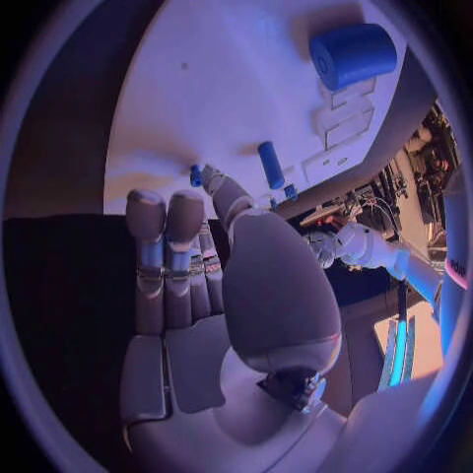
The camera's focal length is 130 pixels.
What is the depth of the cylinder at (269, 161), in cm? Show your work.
True span ≈ 4.1 cm
Opposite edges: (264, 142), (278, 188)
Span in the image = sqrt((278 - 264)^2 + (188 - 142)^2) = 48 px
Distance = focal length * true span / span in the image = 130 * 4.1 / 48 = 11.1 cm
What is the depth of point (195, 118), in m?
0.083
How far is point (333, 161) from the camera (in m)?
0.190
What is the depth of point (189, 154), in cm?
11.3
